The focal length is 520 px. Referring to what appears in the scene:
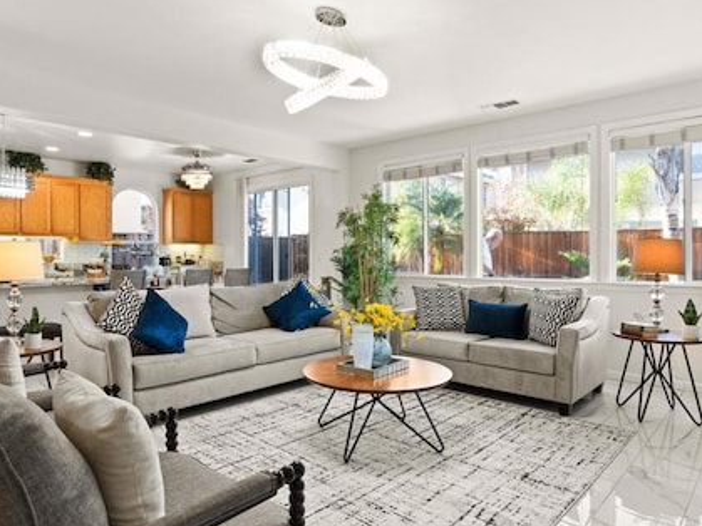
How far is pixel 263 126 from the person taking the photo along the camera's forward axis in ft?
19.6

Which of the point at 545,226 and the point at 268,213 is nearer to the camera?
the point at 545,226

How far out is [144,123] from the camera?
4.91 metres

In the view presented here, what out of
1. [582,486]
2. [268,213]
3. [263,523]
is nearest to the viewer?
[263,523]

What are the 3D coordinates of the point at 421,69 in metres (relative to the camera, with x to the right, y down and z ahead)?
(0.56, -1.58, 4.25)

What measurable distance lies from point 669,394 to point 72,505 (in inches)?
182

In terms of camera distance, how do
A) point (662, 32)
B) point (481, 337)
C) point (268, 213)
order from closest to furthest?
point (662, 32) → point (481, 337) → point (268, 213)

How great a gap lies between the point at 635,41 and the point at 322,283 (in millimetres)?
4175

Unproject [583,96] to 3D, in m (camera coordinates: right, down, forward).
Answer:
(2.19, -1.58, 5.04)

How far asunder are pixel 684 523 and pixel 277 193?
23.0 ft

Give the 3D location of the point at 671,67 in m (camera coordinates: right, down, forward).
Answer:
(2.56, -1.57, 4.33)

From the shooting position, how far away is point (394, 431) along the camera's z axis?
352 centimetres

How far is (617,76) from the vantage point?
14.7 feet

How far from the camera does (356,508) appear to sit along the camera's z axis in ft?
8.19

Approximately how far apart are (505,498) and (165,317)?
8.50 ft

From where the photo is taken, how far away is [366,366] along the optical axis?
333 centimetres

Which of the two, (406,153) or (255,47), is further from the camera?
(406,153)

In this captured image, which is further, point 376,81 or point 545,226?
point 545,226

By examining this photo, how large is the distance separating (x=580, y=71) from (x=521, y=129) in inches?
54.2

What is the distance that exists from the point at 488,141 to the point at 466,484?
419cm

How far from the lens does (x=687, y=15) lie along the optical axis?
3404 mm

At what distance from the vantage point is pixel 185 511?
3.90ft

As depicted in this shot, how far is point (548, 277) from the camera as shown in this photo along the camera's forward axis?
569 cm
